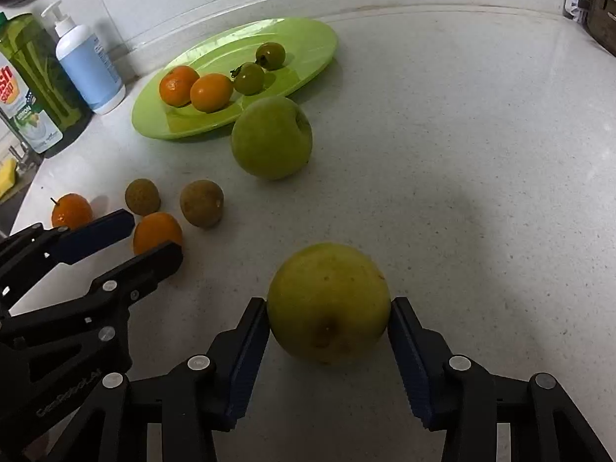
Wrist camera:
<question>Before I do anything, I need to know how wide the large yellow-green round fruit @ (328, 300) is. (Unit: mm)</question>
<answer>43 millimeters.</answer>
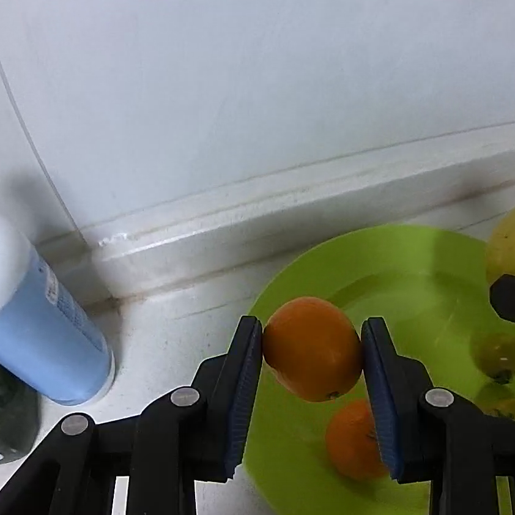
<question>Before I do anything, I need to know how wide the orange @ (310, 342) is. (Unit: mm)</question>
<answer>27 millimeters.</answer>
